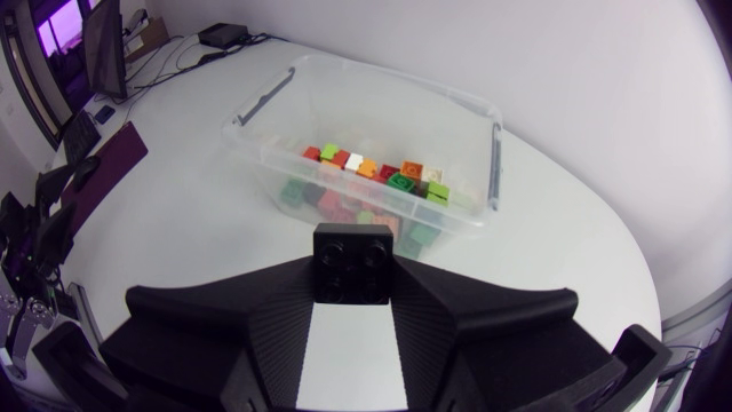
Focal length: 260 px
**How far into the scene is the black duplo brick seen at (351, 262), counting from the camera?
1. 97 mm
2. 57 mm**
1.

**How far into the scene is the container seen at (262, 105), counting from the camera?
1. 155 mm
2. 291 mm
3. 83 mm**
2.

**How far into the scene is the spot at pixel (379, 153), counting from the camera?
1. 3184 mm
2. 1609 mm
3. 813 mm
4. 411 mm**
4.

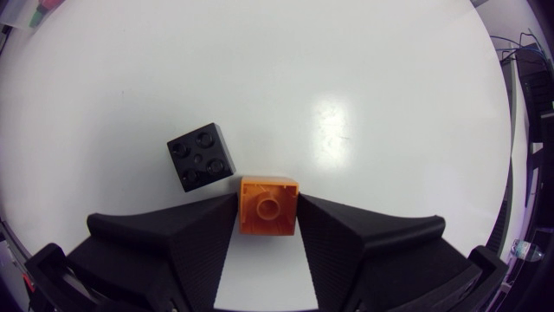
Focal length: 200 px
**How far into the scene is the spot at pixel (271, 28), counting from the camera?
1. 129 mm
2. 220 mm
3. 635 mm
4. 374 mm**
1.

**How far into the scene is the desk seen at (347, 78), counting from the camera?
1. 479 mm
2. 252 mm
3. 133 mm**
3.

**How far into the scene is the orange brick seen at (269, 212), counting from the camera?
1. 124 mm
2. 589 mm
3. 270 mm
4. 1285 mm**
1.

